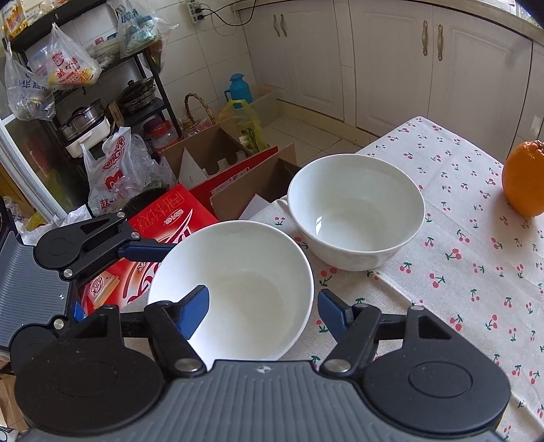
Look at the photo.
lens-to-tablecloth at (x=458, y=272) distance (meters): 0.18
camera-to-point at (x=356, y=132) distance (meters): 1.18
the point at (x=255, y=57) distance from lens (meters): 1.40
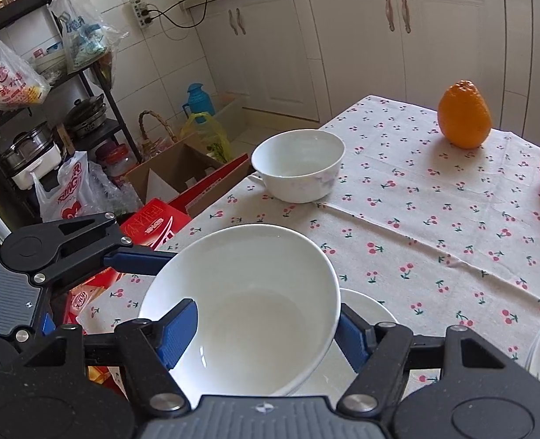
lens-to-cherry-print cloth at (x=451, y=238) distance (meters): 0.30
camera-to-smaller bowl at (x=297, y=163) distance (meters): 0.42
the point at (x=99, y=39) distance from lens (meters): 0.97
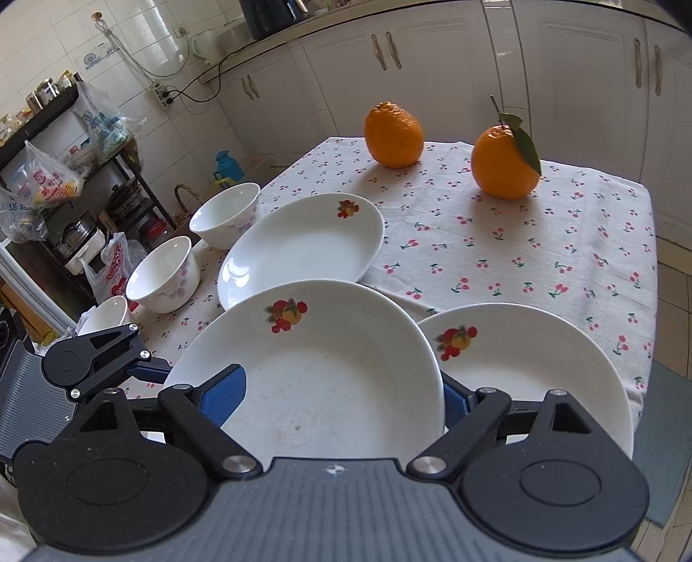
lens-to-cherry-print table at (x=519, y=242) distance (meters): 0.27
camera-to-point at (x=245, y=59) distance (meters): 1.20
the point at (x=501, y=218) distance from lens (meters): 0.30
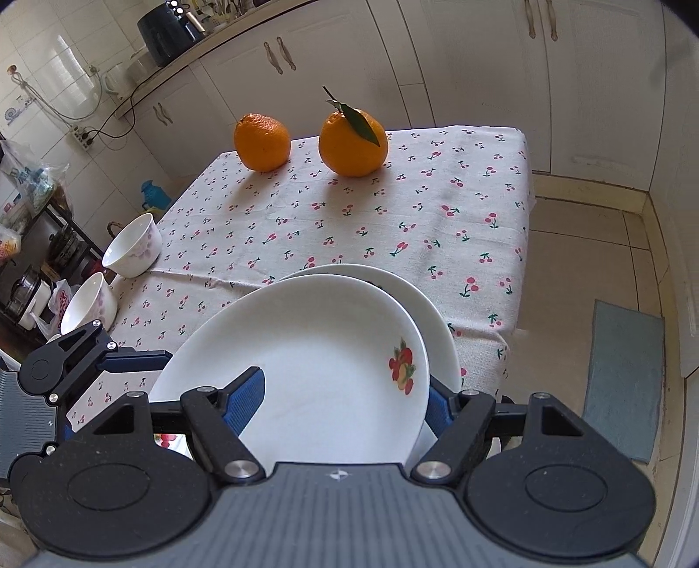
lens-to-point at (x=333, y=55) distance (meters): 0.83
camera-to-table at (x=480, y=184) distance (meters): 0.29
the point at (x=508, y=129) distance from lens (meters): 0.33
